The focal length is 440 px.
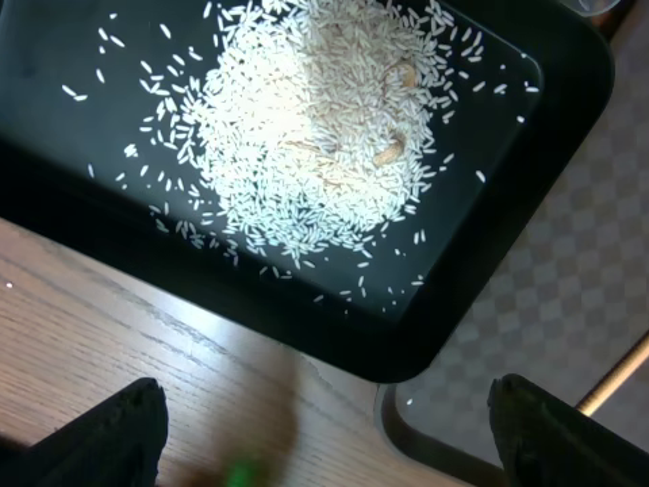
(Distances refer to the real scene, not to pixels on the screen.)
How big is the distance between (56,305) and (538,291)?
0.28m

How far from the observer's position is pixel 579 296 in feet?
0.83

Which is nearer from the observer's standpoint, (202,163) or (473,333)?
(202,163)

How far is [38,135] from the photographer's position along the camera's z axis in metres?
0.22

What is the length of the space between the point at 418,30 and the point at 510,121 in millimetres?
65

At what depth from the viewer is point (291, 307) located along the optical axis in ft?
0.80

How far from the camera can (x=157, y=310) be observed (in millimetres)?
255

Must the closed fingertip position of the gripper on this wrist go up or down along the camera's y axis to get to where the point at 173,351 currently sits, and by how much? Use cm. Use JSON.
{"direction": "down", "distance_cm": 3.1}

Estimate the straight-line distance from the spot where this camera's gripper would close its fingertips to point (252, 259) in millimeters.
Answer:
156

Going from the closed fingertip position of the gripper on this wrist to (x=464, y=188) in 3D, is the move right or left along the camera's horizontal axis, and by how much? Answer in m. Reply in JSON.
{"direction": "right", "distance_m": 0.075}

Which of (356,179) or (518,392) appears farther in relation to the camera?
(356,179)

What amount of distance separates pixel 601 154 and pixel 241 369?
0.774 feet

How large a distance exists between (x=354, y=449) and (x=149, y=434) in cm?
22.9

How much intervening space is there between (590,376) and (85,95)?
1.080 ft

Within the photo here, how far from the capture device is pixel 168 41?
20.8cm

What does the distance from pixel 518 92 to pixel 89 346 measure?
278 mm

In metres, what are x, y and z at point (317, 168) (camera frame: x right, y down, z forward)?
(-0.004, -0.039, 0.227)

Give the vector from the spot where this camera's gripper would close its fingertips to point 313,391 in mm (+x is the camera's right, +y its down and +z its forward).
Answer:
(-6, 59, 180)

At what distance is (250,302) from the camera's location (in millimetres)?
233

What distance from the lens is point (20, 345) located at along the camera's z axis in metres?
0.26

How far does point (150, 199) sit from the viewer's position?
233mm

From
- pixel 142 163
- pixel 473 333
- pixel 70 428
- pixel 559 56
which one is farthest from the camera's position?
pixel 473 333

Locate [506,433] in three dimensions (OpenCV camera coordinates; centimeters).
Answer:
(3.5, 3.7, 8.5)

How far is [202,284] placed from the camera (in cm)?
22.7

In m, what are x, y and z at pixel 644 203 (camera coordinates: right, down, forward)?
(0.175, -0.022, 0.238)

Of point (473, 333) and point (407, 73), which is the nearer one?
point (407, 73)

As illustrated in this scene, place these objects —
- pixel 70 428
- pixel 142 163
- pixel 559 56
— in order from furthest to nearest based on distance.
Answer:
pixel 142 163, pixel 559 56, pixel 70 428
